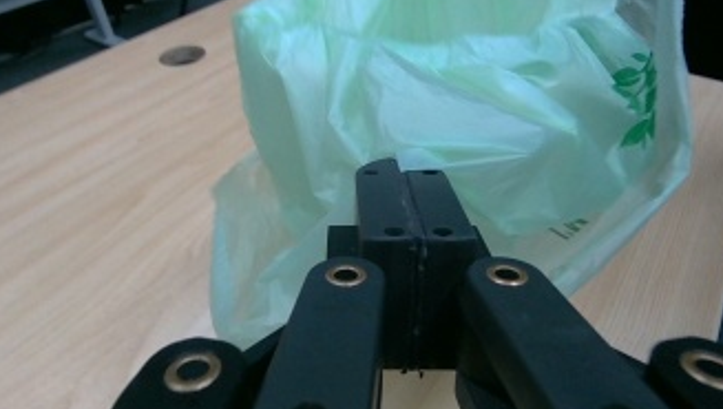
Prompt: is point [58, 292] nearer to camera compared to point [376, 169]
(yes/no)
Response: No

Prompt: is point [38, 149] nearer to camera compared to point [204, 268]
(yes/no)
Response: No

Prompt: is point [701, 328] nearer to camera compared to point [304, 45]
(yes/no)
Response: No

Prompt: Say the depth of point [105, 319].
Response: 0.272 m

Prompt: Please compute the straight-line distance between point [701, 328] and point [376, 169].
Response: 0.241 m

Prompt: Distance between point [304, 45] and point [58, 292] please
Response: 0.230 m

